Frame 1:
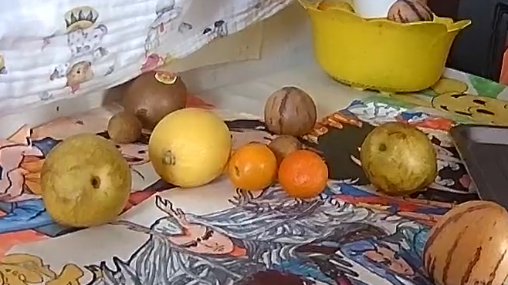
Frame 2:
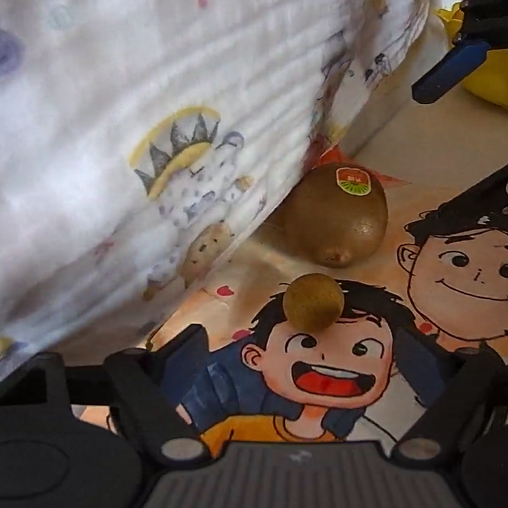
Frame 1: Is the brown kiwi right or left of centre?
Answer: Left.
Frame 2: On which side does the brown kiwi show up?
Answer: Right.
